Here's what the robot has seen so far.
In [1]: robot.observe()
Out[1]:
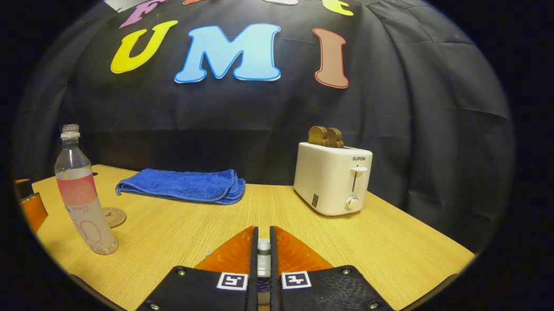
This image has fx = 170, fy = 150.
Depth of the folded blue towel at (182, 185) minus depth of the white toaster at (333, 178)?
Approximately 74 millimetres.
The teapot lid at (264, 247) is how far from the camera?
Approximately 104 millimetres.
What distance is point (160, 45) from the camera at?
Approximately 405 millimetres.
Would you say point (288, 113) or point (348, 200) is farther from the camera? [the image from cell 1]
Point (288, 113).
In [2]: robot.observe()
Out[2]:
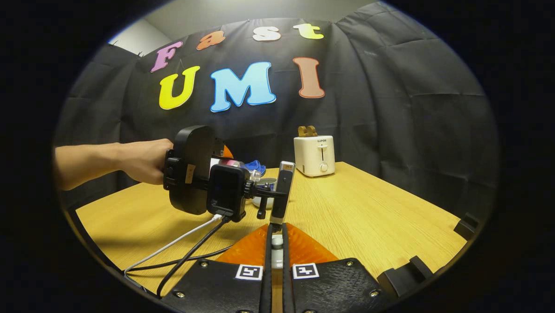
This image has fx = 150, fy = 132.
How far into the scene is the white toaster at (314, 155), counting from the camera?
Approximately 546 millimetres.
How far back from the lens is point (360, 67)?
Approximately 653 millimetres.
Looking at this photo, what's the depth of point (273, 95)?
Approximately 744 millimetres.
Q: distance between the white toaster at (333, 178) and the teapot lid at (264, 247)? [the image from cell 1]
Approximately 262 millimetres.
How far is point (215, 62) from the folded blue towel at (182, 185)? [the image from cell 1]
Approximately 470 millimetres.
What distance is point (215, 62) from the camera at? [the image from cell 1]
Approximately 467 millimetres.
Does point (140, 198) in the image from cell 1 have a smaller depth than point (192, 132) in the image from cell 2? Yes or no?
No.
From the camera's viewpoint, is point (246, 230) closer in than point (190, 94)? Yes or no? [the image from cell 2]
Yes.
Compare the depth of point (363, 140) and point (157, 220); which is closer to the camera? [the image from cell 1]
Point (157, 220).
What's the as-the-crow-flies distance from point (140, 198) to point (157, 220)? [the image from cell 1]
Approximately 139 millimetres.
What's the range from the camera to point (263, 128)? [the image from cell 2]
Approximately 780 millimetres.
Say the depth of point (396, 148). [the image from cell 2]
Approximately 569 millimetres.
